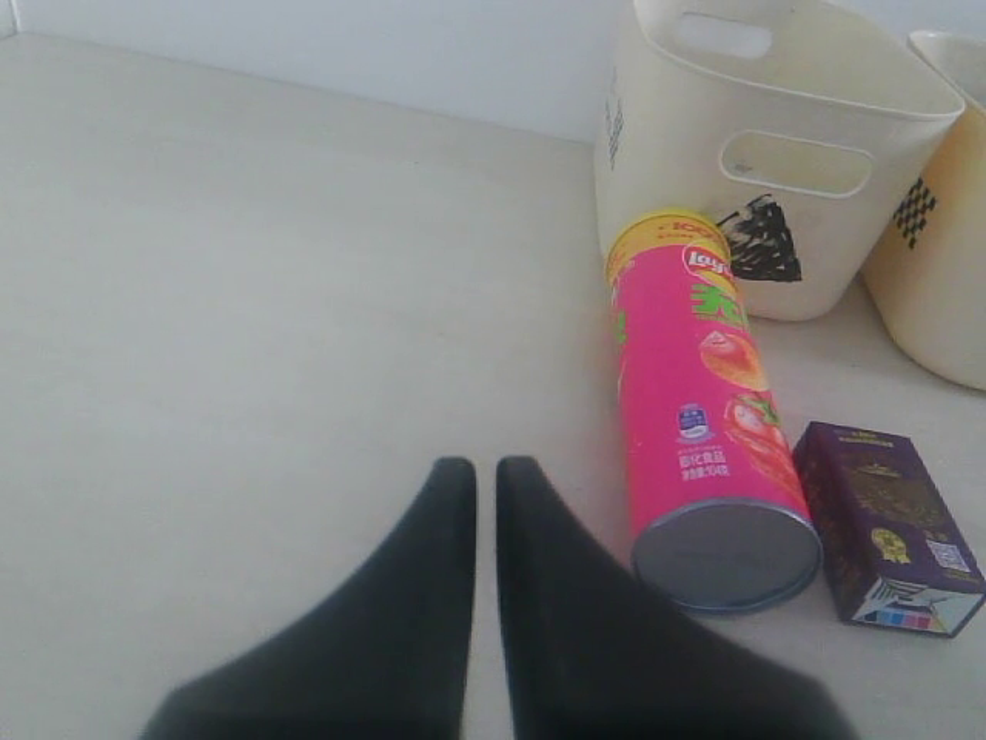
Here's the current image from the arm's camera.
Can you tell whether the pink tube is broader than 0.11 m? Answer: No.
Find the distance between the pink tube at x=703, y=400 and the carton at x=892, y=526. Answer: The distance separating the pink tube and the carton is roughly 0.088 m.
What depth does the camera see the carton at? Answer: The distance between the camera and the carton comes out to 0.302 m.
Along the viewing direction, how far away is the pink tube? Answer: From the viewpoint of this photo, the pink tube is 0.306 m away.
